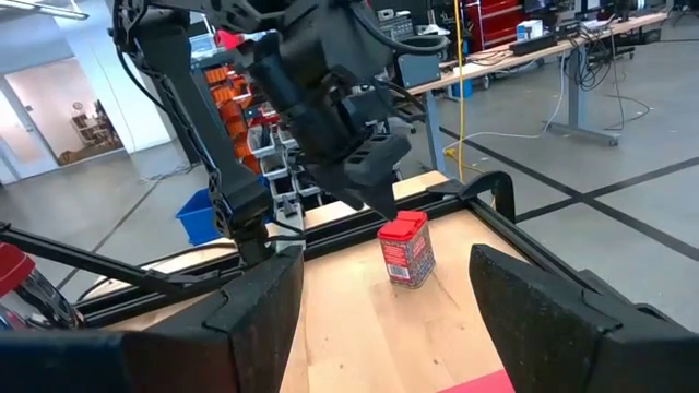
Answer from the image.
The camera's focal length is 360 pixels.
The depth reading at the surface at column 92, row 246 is 2.88 m.
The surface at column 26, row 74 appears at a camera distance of 4.28 m.
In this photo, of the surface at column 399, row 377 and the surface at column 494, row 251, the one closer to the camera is the surface at column 494, row 251.
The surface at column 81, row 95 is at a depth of 4.49 m.
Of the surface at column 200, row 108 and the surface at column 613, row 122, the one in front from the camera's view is the surface at column 200, row 108.
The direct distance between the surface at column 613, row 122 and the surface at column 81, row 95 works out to 5.85 m.
